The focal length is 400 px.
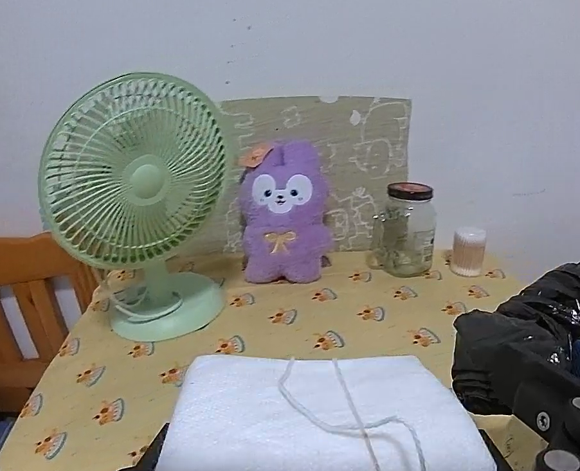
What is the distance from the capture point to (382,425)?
0.271 feet

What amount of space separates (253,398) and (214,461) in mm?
24

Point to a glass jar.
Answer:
(408,231)

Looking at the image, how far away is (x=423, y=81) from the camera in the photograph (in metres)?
0.622

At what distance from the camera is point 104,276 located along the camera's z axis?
2.234 feet

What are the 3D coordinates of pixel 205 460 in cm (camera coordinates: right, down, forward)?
(-1.9, 4.8, 7.5)

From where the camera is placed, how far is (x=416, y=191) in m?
0.576

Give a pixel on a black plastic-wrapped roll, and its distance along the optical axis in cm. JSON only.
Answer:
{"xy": [543, 318], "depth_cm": 12.6}

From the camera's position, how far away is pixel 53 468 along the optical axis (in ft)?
0.905

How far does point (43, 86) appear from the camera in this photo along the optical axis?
58.2 centimetres

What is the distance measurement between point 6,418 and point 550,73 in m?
1.441

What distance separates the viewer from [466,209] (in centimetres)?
69.6

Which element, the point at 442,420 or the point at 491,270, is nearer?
the point at 442,420

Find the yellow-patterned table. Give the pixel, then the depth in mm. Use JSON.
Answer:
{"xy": [318, 324], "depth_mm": 488}

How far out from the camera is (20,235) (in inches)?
26.08

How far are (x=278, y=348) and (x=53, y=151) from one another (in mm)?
330

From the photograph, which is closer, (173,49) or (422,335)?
(422,335)

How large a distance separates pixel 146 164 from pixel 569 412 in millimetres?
386

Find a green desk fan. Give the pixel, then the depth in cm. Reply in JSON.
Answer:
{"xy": [135, 196], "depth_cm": 37.7}

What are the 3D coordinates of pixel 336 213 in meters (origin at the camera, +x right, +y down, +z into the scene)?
(0.081, -0.040, 0.694)

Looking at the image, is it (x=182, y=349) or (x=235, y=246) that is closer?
(x=182, y=349)

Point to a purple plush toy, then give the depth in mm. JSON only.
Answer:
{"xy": [284, 225], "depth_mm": 585}
